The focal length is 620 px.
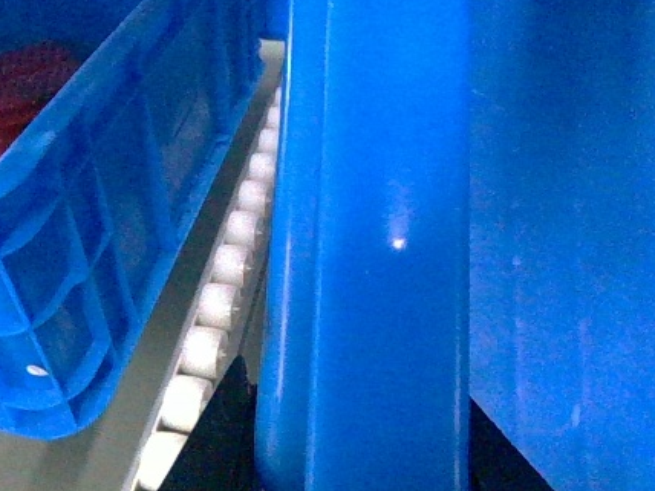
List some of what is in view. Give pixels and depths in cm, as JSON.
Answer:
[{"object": "blue box", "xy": [8, 161], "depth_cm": 21.3}]

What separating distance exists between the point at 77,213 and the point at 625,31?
235 mm

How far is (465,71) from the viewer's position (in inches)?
2.65

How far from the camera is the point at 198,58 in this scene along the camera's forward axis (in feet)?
1.330

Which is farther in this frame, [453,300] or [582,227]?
[582,227]

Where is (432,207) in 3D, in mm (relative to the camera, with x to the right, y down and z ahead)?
(11, -4, 66)

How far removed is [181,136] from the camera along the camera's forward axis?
39.6 centimetres

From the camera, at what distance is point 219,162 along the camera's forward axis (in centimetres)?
46.2

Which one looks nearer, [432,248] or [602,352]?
[432,248]

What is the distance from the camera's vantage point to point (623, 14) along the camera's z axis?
0.248 metres

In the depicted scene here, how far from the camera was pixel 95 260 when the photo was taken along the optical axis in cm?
27.5

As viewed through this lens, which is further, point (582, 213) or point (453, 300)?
point (582, 213)

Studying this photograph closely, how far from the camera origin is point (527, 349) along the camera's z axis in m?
0.220

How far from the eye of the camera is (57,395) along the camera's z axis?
274 mm

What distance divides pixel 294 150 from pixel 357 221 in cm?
1.1

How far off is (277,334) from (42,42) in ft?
2.123

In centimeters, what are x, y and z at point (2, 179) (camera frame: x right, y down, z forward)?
(-11.3, -2.3, 20.6)

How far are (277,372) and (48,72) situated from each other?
20.74 inches
